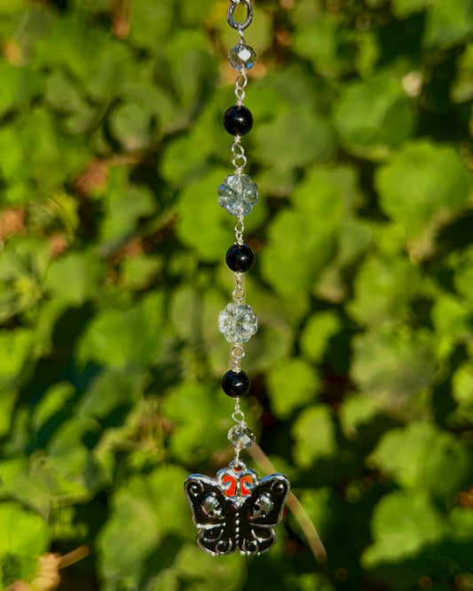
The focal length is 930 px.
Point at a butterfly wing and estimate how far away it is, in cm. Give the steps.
Position in the image: (263, 515)
Endpoints: (248, 554), (278, 474)
Apparent size = sqrt((278 - 248)^2 + (554 - 474)^2) = 85 px
True size: about 1.8 cm
Depth = focal length * true size / apparent size = 930 * 1.8 / 85 = 19.7 cm
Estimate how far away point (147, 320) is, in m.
0.236
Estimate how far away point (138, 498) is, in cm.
23.1
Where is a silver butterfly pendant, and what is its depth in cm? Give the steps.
Position in the image: (236, 509)
Endpoints: (192, 512), (283, 507)
Apparent size = sqrt((283 - 192)^2 + (512 - 507)^2) = 91 px
True size: about 1.9 cm
Depth = focal length * true size / apparent size = 930 * 1.9 / 91 = 19.4 cm
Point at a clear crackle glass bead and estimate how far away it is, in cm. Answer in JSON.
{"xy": [238, 194], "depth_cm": 18.7}
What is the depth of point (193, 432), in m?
0.233
